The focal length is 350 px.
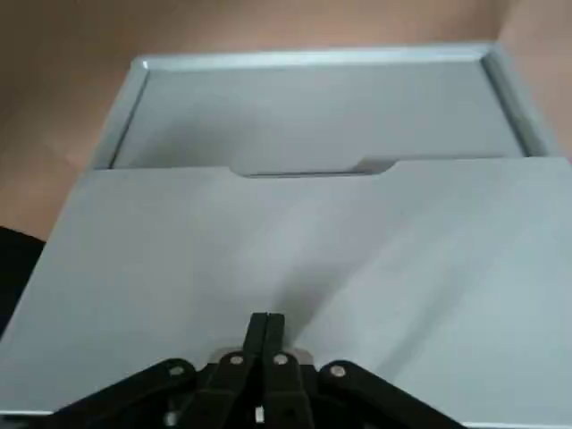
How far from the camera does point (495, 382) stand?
0.148m

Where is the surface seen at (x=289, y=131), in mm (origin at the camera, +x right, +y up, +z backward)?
(1, 71, -280)

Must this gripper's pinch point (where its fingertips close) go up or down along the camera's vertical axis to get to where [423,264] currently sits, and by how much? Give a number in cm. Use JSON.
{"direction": "up", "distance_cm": 2.7}

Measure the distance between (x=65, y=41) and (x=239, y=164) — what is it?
229 millimetres

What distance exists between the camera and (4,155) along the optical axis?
0.464m

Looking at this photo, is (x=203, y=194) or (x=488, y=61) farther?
(x=488, y=61)

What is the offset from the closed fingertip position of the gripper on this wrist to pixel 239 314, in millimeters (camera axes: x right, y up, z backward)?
(-16, 4, -16)

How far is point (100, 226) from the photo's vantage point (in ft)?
0.680

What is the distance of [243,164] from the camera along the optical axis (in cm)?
26.3

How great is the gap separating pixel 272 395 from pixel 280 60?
12.36 inches

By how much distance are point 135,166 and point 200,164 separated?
0.052 m

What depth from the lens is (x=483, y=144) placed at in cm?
25.7

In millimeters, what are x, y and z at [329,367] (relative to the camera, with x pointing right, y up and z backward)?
(13, -46, -107)

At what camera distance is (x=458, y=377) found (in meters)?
0.151

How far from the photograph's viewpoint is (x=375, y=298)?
6.82 inches

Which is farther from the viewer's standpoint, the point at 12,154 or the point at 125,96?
the point at 12,154

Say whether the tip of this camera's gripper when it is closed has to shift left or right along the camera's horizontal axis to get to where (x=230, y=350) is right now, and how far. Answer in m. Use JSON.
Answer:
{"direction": "left", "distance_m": 0.019}

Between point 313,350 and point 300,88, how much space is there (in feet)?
0.770

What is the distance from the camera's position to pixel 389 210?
20.2 centimetres

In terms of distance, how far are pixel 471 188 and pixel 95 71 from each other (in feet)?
1.211

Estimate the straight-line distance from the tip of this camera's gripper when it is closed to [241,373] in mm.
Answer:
54

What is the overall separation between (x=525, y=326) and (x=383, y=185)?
0.102 m

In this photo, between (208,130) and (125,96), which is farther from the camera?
(125,96)

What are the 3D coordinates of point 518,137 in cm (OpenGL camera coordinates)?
(17.4, 6.2, -25.9)

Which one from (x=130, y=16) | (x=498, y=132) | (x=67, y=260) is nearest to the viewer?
(x=67, y=260)

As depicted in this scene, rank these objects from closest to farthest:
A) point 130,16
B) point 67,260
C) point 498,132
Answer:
point 67,260 < point 498,132 < point 130,16

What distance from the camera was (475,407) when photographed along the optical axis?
0.143 metres
